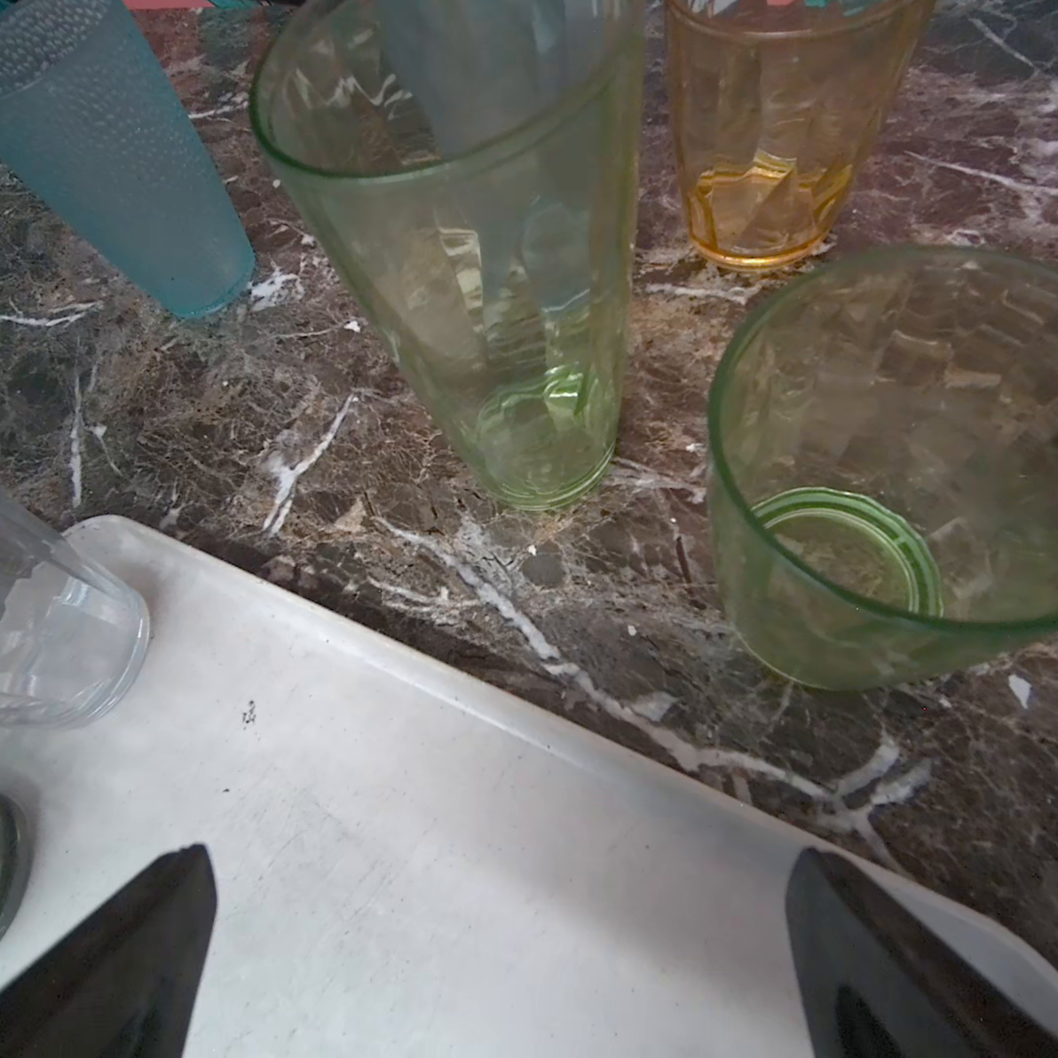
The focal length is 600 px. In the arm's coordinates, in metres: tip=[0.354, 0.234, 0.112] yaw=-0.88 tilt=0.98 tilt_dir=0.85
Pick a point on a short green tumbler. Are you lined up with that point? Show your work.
Short green tumbler: pixel (919, 523)
Spot straight below the gripper: (570, 888)
Error right in the picture ≈ 0.117 m
Error up in the picture ≈ 0.094 m
Picture right, in the arm's axes = (cos(yaw), sin(yaw)) = (cos(-0.88), sin(-0.88)) = (0.637, -0.771)
Picture up, in the arm's axes = (-sin(yaw), cos(yaw)) = (0.771, 0.637)
Move = error right × picture right + error up × picture up = 0.117 × (0.637, -0.771) + 0.094 × (0.771, 0.637) = (0.147, -0.030) m
Goal = tip + move = (0.354, 0.234) + (0.147, -0.030) = (0.501, 0.204) m
Distance to move = √(0.147² + (-0.030)²) = 0.150 m
Lined up (within 0.02 m)? 0.150 ≥ 0.02, so no
